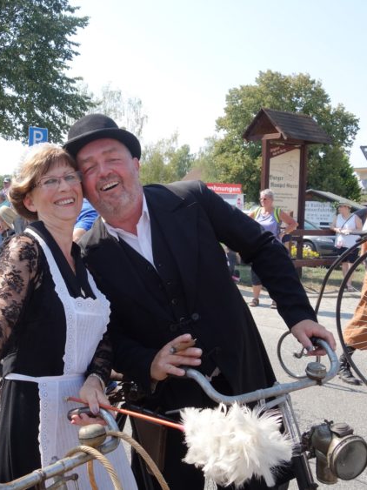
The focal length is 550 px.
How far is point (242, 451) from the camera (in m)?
1.441
